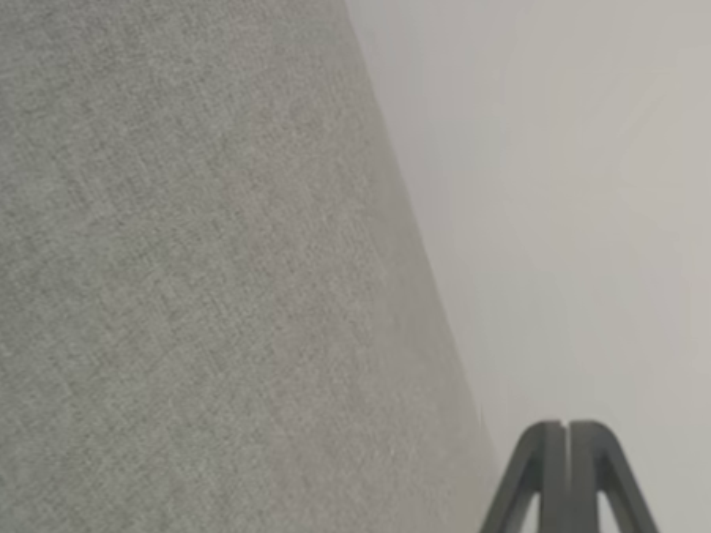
**Question:** At what distance from the camera does the surface at (57,22) appear? Give it in m. Just the number.
**Answer:** 0.216

**Question:** At what distance from the camera does the surface at (103,93) appear? Give it in m. Just the number.
**Answer:** 0.224

**Question:** At what distance from the camera does the surface at (84,308) appear? Give it in m. Just the number.
**Answer:** 0.204

**Question:** At what distance from the camera does the surface at (175,183) appear? Give it in m. Just the number.
**Answer:** 0.240

**Question:** At what distance from the camera does the surface at (374,421) appear? Give it in m. Just the number.
**Answer:** 0.311

**Question:** At what distance from the camera does the surface at (119,461) appear? Give it in m. Just the number.
**Answer:** 0.203

